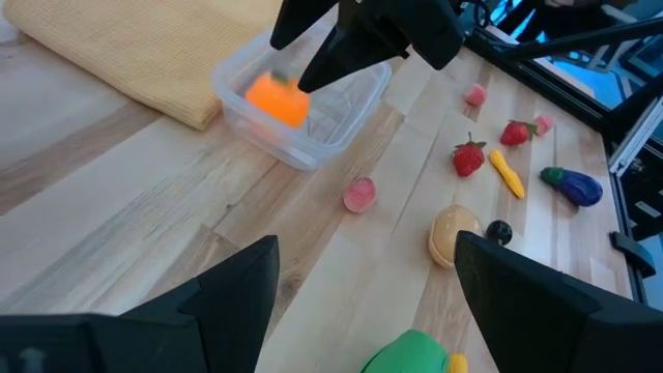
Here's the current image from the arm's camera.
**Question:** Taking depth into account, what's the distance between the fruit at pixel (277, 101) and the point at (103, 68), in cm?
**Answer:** 14.6 centimeters

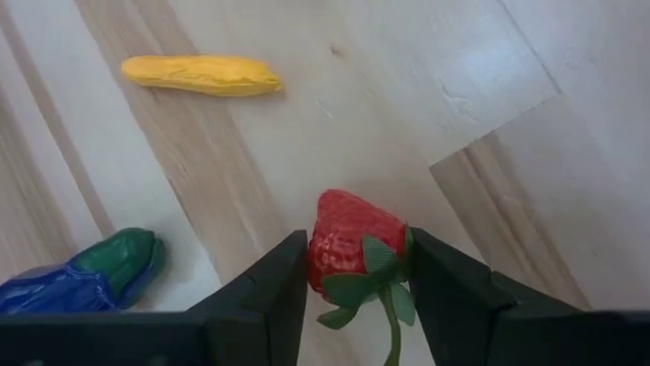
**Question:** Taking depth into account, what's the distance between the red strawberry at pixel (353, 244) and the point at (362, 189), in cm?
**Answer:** 2.9 centimeters

